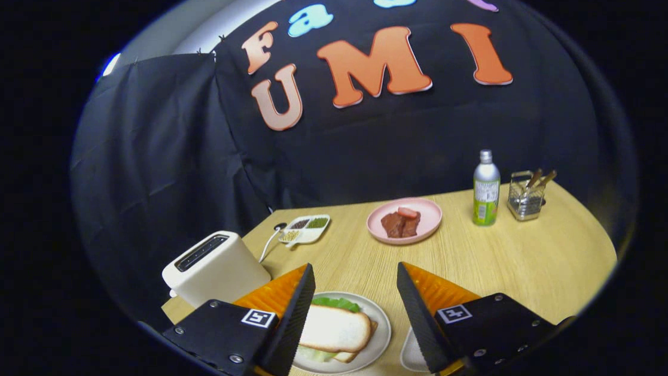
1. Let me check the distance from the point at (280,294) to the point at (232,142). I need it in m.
1.165m
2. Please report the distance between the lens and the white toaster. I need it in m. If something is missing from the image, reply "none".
0.274m
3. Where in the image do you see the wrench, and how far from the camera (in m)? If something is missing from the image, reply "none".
none
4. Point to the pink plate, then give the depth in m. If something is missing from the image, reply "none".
(429,217), 0.458m
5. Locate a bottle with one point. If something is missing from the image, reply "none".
(487,188)
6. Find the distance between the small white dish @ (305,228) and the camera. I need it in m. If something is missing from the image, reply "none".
0.608m
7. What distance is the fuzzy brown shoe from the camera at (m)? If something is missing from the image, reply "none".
none
